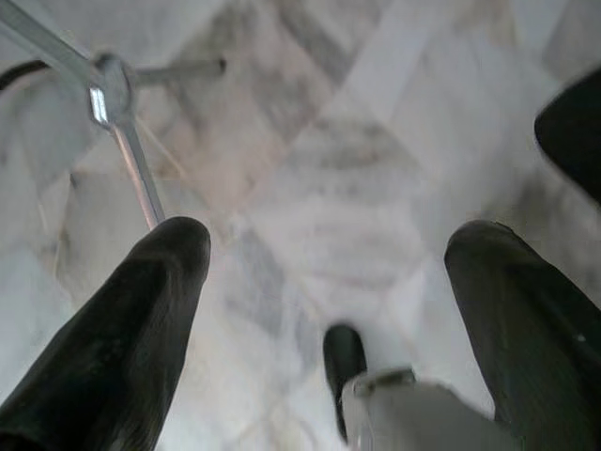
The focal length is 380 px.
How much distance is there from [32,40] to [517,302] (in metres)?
0.390

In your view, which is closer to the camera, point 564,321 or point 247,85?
point 564,321

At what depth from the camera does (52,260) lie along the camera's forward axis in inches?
27.43

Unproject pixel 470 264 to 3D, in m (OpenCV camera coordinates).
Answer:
(0.040, 0.009, 0.090)

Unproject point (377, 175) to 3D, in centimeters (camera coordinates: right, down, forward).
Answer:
(14.0, -9.6, 69.1)

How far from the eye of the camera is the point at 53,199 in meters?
0.715

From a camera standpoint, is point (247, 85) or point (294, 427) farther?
point (247, 85)

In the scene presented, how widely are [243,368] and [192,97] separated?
1.692ft

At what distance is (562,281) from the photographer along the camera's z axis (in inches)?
2.75

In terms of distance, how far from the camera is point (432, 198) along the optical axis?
679 millimetres

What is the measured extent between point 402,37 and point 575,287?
0.784 m

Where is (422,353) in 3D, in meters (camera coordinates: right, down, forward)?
(0.203, 0.212, 0.635)

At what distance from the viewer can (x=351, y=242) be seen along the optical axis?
0.672 metres

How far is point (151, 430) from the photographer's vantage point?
67 millimetres

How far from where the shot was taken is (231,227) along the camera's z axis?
0.687m

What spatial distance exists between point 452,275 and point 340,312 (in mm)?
570

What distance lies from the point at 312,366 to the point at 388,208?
307 millimetres

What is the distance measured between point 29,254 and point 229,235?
383 mm

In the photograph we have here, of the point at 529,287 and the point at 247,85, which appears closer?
the point at 529,287

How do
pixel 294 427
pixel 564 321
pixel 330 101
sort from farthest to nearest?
pixel 330 101 > pixel 294 427 > pixel 564 321

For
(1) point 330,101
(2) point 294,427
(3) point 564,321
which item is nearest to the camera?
(3) point 564,321

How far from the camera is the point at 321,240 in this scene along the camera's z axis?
0.676 meters

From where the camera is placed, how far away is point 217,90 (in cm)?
73.2
